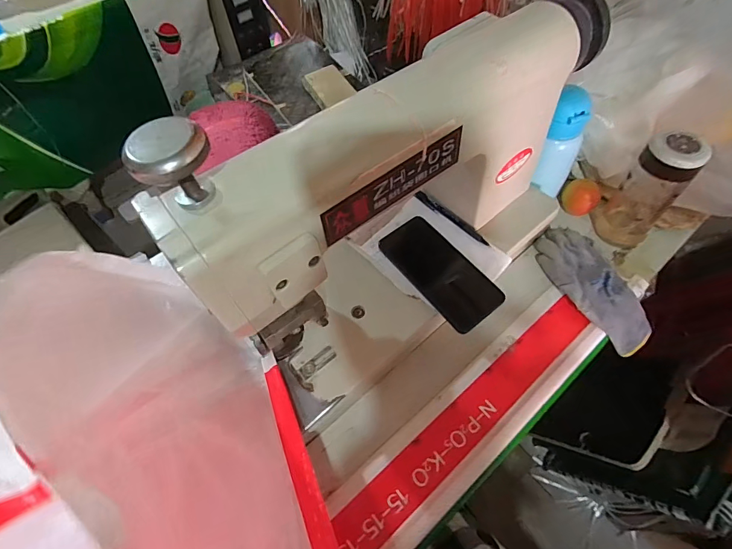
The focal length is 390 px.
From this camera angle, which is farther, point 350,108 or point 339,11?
point 339,11

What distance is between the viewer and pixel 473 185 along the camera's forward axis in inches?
19.39

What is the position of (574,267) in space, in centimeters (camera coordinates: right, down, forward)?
(28.7, -1.1, 54.1)

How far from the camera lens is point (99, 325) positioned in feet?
1.230

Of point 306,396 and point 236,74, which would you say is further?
point 236,74

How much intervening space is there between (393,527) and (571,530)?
0.780 m

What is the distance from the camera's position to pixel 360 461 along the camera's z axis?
46.1cm

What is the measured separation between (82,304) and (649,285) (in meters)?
0.676

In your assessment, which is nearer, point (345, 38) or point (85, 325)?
point (85, 325)

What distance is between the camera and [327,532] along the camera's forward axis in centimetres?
35.9

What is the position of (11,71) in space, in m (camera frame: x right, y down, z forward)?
(-0.965, -0.555, 1.054)

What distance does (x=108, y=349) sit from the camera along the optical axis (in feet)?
1.272

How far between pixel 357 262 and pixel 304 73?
1.088 m

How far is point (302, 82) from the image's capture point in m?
1.298

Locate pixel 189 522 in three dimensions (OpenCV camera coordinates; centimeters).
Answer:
(-15.2, 21.3, 35.2)

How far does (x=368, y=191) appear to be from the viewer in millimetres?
339

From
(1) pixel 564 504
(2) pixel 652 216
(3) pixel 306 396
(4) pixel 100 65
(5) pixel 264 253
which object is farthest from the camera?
(4) pixel 100 65

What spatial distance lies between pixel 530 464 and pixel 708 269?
62.1 cm

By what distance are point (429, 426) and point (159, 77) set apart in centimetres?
148.8

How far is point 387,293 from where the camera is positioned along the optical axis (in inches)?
20.06

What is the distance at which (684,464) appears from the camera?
0.703m

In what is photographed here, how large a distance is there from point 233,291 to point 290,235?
6.4 centimetres

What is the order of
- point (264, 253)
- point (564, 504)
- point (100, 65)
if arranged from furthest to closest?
point (100, 65)
point (564, 504)
point (264, 253)
